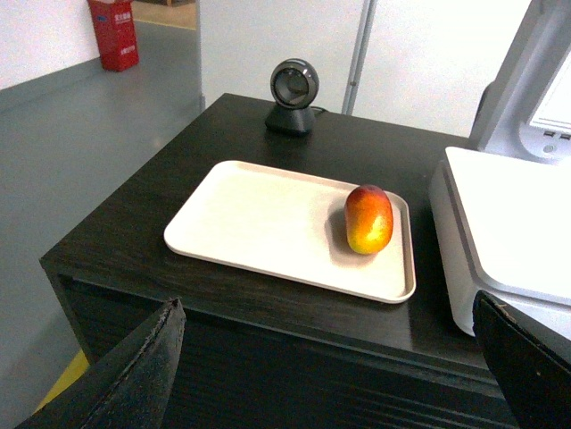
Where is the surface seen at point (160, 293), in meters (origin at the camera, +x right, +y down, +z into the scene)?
(-0.143, 0.076, 0.378)

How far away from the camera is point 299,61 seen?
65.7 cm

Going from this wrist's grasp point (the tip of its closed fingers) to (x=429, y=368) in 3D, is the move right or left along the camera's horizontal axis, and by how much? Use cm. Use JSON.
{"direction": "right", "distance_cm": 12.4}

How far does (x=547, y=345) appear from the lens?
0.075 meters

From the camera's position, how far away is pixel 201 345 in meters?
0.403

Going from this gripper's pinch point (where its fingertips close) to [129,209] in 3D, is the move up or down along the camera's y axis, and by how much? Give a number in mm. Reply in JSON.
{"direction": "up", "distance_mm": 40}

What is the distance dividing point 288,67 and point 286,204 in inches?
11.35

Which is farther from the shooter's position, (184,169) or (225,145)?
(225,145)

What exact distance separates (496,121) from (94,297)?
638mm

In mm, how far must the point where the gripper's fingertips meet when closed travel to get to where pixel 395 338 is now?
292

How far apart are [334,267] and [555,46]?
43.0 cm

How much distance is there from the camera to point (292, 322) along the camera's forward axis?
363 millimetres

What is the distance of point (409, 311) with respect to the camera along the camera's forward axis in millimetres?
389

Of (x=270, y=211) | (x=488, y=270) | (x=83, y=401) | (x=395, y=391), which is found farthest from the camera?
(x=270, y=211)

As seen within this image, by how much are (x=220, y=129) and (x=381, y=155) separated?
0.312 m

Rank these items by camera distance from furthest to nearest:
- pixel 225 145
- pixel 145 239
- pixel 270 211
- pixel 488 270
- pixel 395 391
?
pixel 225 145
pixel 270 211
pixel 145 239
pixel 395 391
pixel 488 270

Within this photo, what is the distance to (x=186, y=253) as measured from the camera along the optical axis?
41.3 cm

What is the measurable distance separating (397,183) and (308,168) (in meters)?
0.152

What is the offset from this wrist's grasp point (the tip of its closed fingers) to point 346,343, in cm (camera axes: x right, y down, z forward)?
(4.3, 10.0, 26.0)

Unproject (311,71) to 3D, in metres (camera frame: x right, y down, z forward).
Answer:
(0.031, -0.282, 0.664)

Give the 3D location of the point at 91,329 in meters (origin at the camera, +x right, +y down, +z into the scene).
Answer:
(-0.253, 0.133, 0.442)

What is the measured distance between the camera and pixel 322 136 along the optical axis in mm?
717

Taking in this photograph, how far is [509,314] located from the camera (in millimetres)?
86

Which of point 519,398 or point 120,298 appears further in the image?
point 120,298

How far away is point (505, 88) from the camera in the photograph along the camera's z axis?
1.838ft

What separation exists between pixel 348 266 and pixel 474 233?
0.142 metres
